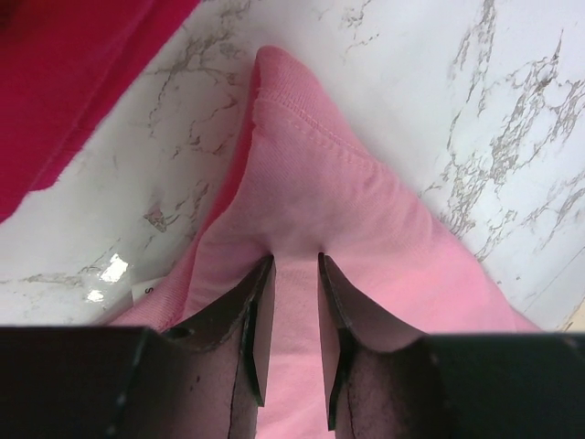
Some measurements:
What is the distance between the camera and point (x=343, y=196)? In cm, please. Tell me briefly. 14.0 cm or so.
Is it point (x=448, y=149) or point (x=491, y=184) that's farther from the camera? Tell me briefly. Probably point (x=491, y=184).
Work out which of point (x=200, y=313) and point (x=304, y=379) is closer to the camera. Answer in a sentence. Point (x=200, y=313) is in front.
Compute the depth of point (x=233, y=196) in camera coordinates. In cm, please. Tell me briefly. Looks like 12.8 cm.
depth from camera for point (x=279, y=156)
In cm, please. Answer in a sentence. I'd estimate 12.1 cm.
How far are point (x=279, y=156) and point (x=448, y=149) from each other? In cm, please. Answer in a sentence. I'd say 9.4 cm.
